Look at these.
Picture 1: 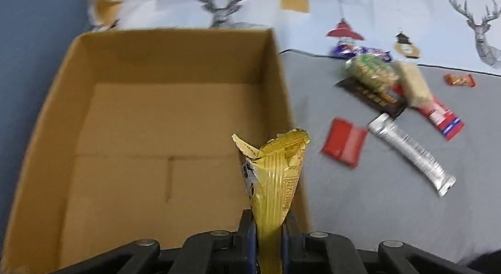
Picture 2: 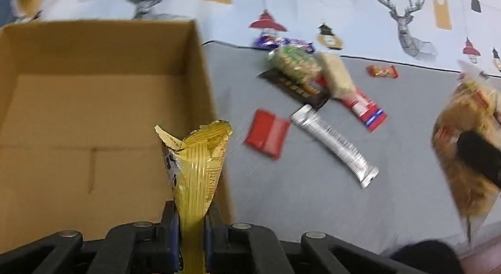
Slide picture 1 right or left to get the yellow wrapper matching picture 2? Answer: Left
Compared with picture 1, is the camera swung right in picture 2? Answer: Yes
